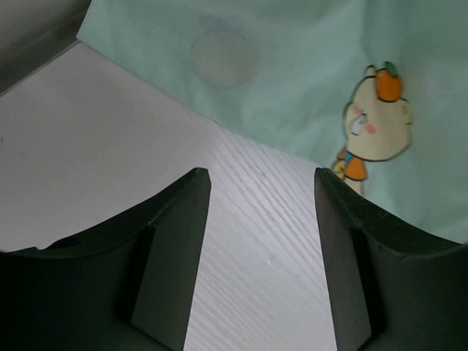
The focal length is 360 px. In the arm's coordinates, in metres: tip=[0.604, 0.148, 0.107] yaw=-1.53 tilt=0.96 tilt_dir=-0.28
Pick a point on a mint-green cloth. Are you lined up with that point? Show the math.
Mint-green cloth: at (258, 17)
Going straight down, the gripper lands at: (216, 163)
Gap right in the picture ≈ 0.025 m
Gap up in the picture ≈ 0.088 m
Picture right, in the arm's axes = (cos(yaw), sin(yaw)) = (cos(-1.53), sin(-1.53)) = (0.041, -0.999)
Picture up, in the arm's axes = (-sin(yaw), cos(yaw)) = (0.999, 0.041)
Move = gap right · picture right + gap up · picture up = 0.025 · (0.041, -0.999) + 0.088 · (0.999, 0.041) = (0.089, -0.021) m
New position = tip + move = (0.604, 0.148) + (0.089, -0.021) = (0.693, 0.127) m
Length of the move = √(0.089² + (-0.021)²) = 0.091 m
Lined up (within 0.02 m)? 0.091 ≥ 0.02, so no
